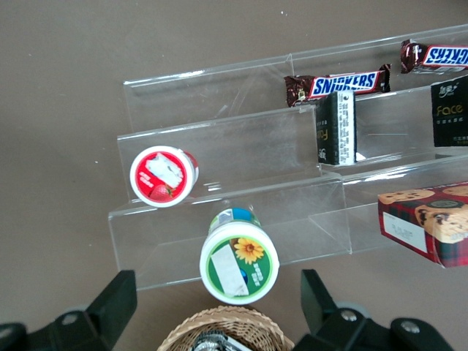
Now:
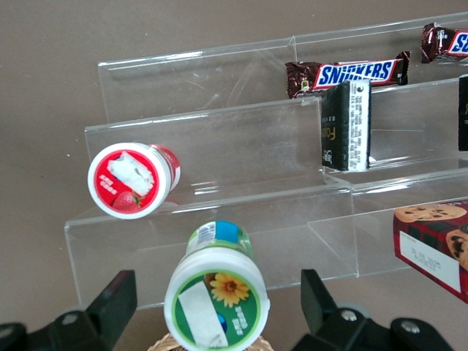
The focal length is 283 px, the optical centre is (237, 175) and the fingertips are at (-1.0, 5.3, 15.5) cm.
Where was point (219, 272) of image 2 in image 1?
[241, 237]
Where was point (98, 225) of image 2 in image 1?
[136, 214]
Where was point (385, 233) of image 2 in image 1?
[372, 217]
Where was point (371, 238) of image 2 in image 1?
[361, 221]
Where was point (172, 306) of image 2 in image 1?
[206, 265]
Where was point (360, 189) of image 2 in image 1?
[350, 179]
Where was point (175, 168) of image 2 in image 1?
[195, 168]
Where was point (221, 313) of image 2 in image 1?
[243, 269]
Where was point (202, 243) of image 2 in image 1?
[223, 222]
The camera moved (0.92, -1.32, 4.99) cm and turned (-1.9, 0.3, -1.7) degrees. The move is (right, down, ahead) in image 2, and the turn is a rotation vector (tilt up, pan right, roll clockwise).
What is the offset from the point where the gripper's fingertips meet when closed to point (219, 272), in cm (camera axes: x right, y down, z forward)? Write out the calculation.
Same point in image 1: (241, 237)
Lens distortion: small
Without the rotation = (241, 237) rotated by (1.9, -0.3, 1.7) degrees = (238, 227)
Shift in y = 227 − 272 = -45 px
Pixels from centre = 227 − 175 = 52 px
Depth = (focal length × move down − pixels from centre × move ahead) ÷ shift = (283 × (-1.32) − 52 × 4.99) ÷ (-45) = (-373.56 − 259.48) ÷ (-45) = -633.04 ÷ (-45) = 14.1 cm
Right of the camera = (x − centre x) × depth ÷ focal length = (219 − 237) × 14.1 ÷ 283 = -0.9 cm
Down from the camera = (y − centre y) × depth ÷ focal length = (272 − 175) × 14.1 ÷ 283 = 4.8 cm
From the fingertips = (right, down, depth) − fingertips = (-0.9, 4.8, 14.1) − (-1.0, 5.3, 15.5) = (0.1, -0.5, -1.4) cm
Between the fingers? yes
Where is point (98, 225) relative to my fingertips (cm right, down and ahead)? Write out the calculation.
Same point in image 1: (136, 214)
Lens distortion: small
Without the rotation = (136, 214) rotated by (1.9, -0.3, 1.7) degrees = (134, 202)
Shift in x = 134 − 98 = 36 px
Pixels from centre = 134 − 237 = -103 px
Depth = (focal length × move right − pixels from centre × move ahead) ÷ shift = (283 × 0.92 − (-103) × 4.99) ÷ 36 = (260.36 − (-513.97)) ÷ 36 = 774.33 ÷ 36 = 21.5 cm
Right of the camera = (x − centre x) × depth ÷ focal length = (98 − 237) × 21.5 ÷ 283 = -10.6 cm
Down from the camera = (y − centre y) × depth ÷ focal length = (225 − 175) × 21.5 ÷ 283 = 3.8 cm
From the fingertips = (right, down, depth) − fingertips = (-10.6, 3.8, 21.5) − (-1.0, 5.3, 15.5) = (-9.6, -1.5, 6.0) cm
Between the fingers? no
